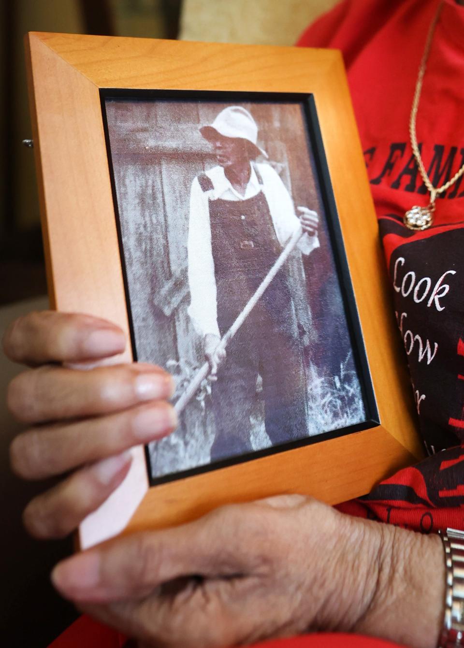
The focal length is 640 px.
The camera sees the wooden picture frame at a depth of 0.228 meters.
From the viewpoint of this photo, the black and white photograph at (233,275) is 0.249 meters away.
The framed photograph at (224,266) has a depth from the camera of 0.248 meters.
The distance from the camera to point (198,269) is 0.244 meters.
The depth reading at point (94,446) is 0.208 meters.
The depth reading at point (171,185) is 0.246 meters.
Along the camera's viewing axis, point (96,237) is 0.229 meters out.
